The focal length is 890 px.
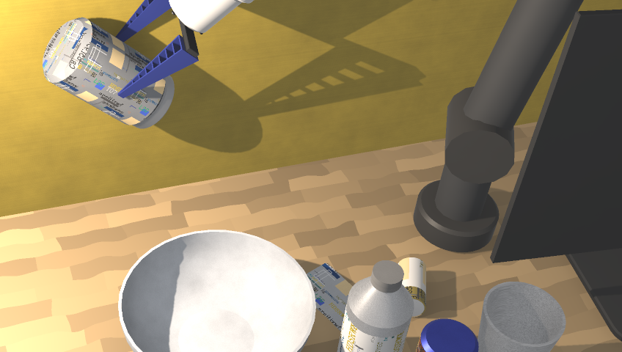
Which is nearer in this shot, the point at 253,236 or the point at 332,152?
the point at 253,236

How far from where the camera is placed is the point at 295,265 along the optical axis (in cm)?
94.6

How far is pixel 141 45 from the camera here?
1077 mm

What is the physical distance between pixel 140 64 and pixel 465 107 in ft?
1.216

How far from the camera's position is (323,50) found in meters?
1.186

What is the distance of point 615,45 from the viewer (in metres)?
0.788

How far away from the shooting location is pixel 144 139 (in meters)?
1.176

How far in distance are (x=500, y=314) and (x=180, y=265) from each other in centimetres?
34.4

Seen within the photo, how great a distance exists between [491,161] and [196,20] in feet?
1.171

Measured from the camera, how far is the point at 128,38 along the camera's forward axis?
1052 millimetres

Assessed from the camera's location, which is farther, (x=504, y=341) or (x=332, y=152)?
(x=332, y=152)

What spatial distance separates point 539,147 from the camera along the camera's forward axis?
854 mm

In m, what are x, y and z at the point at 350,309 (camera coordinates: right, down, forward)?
(0.038, 0.129, 0.866)

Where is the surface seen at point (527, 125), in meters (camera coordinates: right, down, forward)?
(0.309, -0.073, 1.279)

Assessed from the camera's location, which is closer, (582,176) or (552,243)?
(582,176)

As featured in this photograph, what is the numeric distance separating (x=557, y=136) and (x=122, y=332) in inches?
19.11

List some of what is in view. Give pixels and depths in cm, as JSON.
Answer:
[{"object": "jar", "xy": [104, 73], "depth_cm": 98.4}, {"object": "battery", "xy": [415, 282], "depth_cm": 98.8}, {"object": "bottle", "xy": [377, 312], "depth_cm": 84.9}]

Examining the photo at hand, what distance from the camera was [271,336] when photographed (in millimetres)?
944
